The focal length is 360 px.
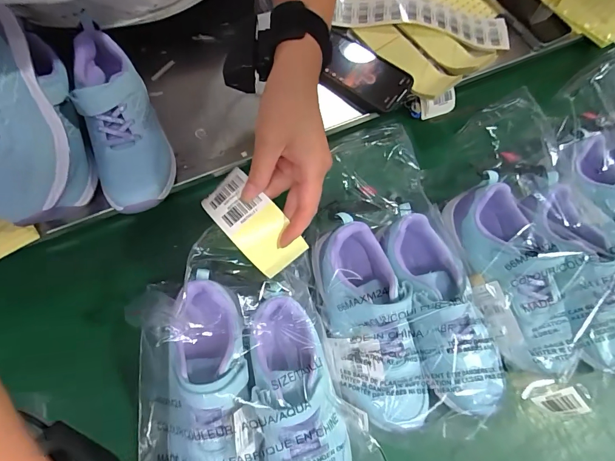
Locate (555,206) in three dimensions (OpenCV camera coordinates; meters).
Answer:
(0.299, -0.028, 0.453)

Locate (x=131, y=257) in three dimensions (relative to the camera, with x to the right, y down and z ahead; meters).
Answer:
(-0.229, 0.035, 0.460)

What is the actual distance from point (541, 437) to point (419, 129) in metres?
0.435

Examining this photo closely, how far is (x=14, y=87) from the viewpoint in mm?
349

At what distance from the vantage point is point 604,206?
0.480m

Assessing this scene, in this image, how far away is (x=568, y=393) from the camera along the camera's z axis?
1.221 ft

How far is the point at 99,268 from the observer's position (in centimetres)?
45.8

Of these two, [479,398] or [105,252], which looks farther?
[105,252]

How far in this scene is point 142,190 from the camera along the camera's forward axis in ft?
1.370

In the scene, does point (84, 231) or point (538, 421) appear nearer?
point (538, 421)

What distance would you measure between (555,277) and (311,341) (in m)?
0.298

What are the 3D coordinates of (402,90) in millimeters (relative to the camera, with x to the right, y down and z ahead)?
(139, -204, 548)

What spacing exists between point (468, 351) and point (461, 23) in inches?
20.43

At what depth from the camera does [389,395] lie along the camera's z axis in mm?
377

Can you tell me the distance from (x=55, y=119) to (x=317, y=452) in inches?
17.03

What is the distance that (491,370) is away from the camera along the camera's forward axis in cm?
39.9

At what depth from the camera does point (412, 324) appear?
394mm

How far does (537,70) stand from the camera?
0.808 meters

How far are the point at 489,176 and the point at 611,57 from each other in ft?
0.772

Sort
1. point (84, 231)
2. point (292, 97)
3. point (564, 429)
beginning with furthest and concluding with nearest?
point (84, 231) > point (564, 429) > point (292, 97)

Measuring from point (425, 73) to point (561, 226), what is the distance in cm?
28.9

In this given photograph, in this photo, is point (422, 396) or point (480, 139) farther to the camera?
point (480, 139)

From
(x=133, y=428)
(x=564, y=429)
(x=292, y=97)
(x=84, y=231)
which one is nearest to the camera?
(x=292, y=97)
